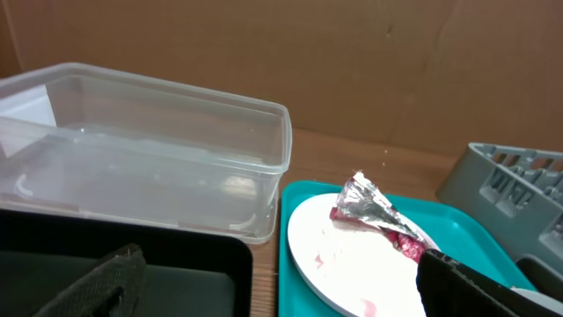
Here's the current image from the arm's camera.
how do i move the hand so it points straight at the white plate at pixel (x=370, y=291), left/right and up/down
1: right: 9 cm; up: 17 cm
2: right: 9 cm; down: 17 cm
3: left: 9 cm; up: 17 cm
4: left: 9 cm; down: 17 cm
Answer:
2
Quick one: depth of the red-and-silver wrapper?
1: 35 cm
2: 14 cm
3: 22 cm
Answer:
1
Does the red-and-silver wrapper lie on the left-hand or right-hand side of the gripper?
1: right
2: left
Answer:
1
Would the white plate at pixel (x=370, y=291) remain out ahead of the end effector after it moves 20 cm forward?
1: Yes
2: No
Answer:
2
